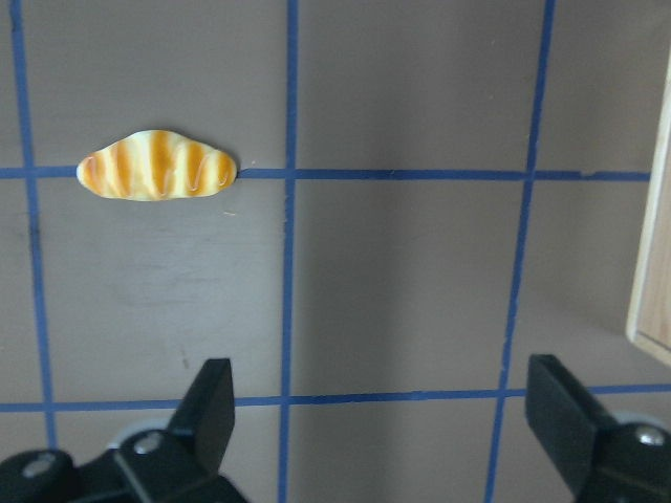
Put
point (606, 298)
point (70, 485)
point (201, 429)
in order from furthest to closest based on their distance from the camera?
1. point (606, 298)
2. point (201, 429)
3. point (70, 485)

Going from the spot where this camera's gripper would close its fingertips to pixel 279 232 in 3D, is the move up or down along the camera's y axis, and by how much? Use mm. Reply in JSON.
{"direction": "up", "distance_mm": 56}

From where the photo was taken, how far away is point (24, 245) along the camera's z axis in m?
0.46

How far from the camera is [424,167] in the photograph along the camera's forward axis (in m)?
0.48

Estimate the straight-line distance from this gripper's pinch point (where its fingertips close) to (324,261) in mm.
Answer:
337

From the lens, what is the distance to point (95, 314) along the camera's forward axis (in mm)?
484

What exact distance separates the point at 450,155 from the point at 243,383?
314 millimetres

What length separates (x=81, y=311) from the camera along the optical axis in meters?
0.48

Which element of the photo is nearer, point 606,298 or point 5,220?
point 5,220

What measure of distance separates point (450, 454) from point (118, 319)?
387 mm

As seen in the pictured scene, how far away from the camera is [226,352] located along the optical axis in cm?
50.5

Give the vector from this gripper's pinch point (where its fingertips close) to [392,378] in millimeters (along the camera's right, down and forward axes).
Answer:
(41, 100, 370)

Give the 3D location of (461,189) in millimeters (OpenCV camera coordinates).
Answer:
(117, -61, 490)

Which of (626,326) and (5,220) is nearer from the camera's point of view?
(5,220)

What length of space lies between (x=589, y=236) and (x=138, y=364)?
1.589 ft

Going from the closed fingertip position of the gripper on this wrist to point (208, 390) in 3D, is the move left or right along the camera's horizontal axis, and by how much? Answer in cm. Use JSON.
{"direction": "left", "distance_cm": 4.5}

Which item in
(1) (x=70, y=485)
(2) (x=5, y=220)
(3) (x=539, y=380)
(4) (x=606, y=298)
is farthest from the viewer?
(4) (x=606, y=298)

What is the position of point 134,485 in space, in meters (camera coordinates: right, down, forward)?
(-0.037, 0.042, 0.087)

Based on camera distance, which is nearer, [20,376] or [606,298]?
[20,376]

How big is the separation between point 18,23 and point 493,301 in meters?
0.52

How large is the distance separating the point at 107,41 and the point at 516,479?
62.7 cm

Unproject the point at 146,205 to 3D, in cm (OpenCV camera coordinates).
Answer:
(-18.8, -4.2, 46.5)

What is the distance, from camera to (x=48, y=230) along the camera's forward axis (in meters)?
0.46

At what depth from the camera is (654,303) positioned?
50.0 centimetres

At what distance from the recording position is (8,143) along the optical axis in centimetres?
44.2

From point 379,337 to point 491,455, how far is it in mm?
200

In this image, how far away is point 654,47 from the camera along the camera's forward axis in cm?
47.7
